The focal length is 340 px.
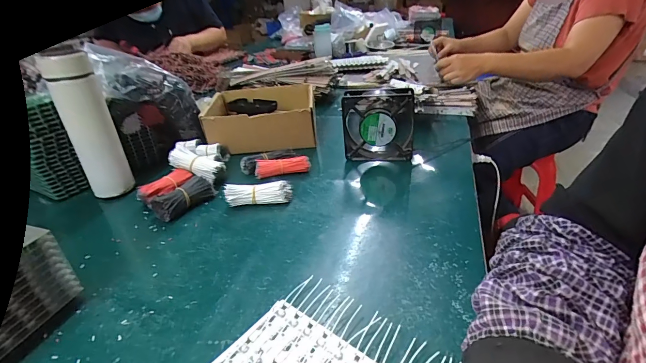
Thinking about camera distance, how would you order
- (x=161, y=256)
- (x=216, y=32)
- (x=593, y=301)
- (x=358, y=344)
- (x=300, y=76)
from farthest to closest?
(x=216, y=32)
(x=300, y=76)
(x=161, y=256)
(x=358, y=344)
(x=593, y=301)

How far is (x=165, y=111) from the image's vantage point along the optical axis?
2.290ft

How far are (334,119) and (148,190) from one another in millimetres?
458

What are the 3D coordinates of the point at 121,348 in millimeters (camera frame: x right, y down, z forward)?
(-192, 159, 328)

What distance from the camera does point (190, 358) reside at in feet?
1.02

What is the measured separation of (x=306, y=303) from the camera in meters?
0.35

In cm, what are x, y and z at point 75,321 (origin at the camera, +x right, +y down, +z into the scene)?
(-26.0, 14.7, 36.2)

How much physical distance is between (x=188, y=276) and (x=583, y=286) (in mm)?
386

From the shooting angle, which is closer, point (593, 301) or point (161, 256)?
point (593, 301)

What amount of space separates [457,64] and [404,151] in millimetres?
476

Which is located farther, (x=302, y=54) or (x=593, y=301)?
(x=302, y=54)

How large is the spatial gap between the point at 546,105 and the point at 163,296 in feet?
3.70

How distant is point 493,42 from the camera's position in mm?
1219

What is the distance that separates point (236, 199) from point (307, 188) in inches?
4.56

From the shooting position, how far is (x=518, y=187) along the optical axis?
156.3 centimetres

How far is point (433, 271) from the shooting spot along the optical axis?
375 millimetres

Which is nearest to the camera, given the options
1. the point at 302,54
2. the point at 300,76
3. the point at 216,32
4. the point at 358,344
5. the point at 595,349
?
the point at 595,349

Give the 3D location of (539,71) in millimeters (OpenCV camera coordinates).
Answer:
(578, -294, 920)

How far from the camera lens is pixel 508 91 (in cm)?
112.8

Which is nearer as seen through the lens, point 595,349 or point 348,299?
point 595,349

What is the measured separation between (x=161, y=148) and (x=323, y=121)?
1.197 ft

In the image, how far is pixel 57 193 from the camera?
60.3 cm

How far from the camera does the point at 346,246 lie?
1.403 ft
